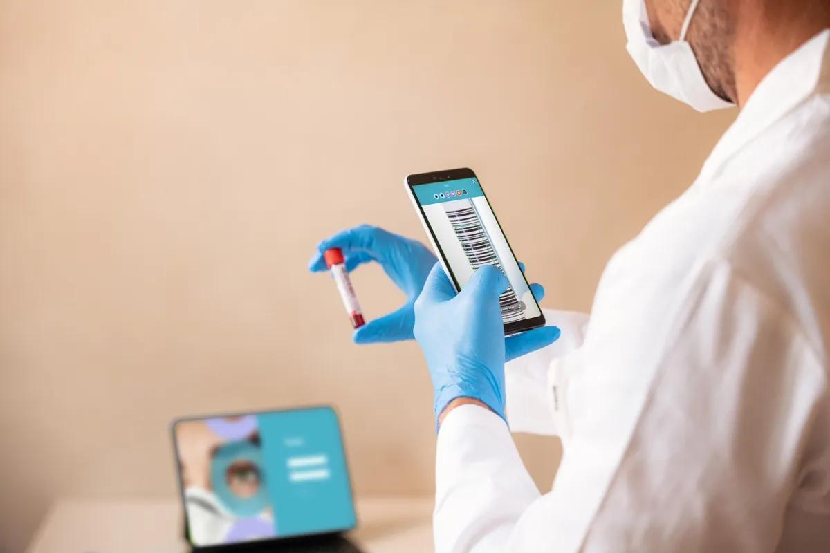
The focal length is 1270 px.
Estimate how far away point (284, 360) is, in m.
1.46
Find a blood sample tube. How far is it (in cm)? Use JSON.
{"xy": [344, 285], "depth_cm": 111.3}
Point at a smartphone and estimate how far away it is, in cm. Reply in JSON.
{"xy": [470, 240], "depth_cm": 105.9}
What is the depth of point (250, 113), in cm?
138.8
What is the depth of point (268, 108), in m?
1.38
